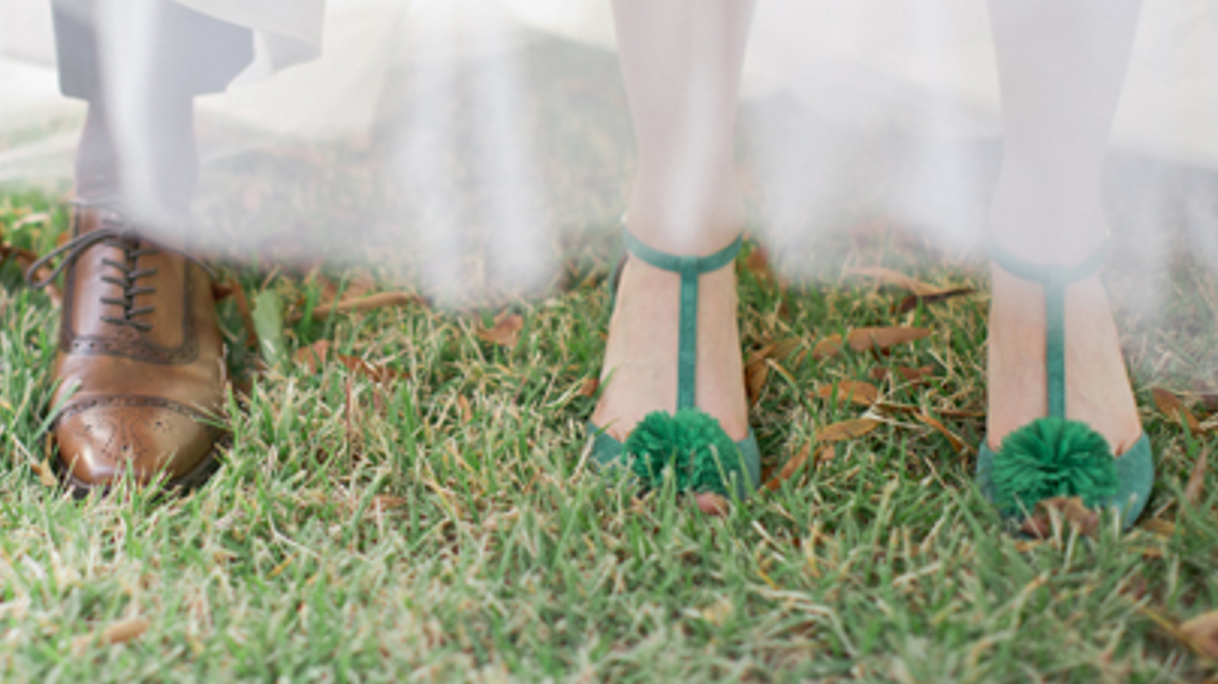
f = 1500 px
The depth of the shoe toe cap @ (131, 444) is 85 centimetres.
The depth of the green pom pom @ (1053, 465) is 79 centimetres.
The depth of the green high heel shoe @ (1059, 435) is 80 centimetres.
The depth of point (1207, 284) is 100 centimetres.
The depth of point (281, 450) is 88 centimetres.
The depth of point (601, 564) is 78 centimetres.
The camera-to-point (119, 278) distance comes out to 94 centimetres.
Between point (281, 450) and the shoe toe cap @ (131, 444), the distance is 9 centimetres.
